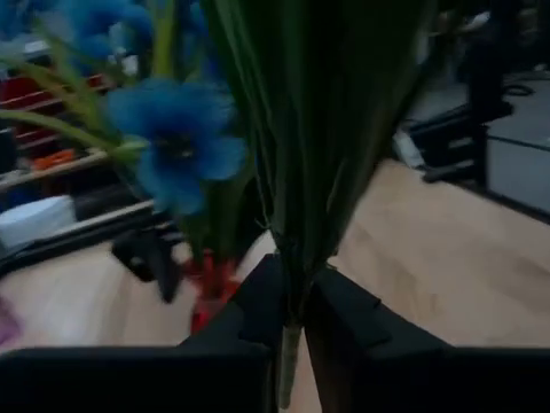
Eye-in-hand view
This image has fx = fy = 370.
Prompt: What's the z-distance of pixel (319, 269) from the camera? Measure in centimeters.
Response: About 8.5 cm.

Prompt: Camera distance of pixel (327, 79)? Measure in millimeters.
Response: About 65 mm.

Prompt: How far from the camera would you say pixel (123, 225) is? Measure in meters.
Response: About 0.677 m.

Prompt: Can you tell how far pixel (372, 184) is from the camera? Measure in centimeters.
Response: About 60.3 cm.

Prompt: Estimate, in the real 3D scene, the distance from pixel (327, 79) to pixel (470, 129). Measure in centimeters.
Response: About 76.4 cm.

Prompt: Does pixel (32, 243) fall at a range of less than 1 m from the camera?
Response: Yes.

